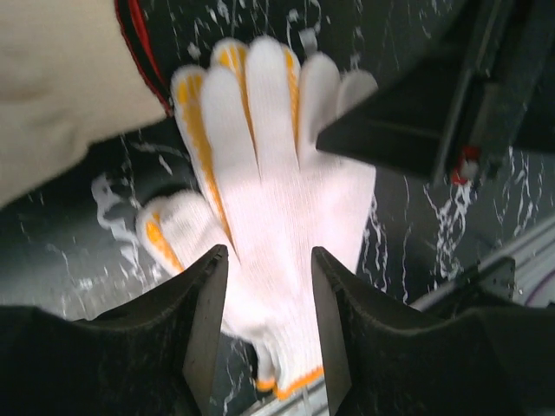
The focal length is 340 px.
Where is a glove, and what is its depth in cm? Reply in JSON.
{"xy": [278, 198], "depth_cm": 21.8}
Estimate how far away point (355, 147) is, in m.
0.200
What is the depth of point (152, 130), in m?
0.185
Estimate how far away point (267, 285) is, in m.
0.222
